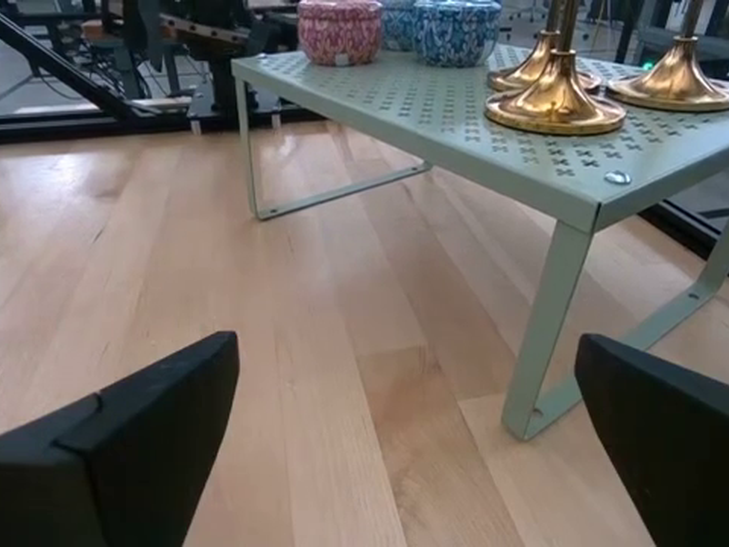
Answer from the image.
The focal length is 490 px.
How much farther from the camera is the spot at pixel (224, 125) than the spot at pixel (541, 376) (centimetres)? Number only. 45
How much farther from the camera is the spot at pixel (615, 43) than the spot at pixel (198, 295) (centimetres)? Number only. 339
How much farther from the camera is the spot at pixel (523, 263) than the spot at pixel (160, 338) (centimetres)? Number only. 7
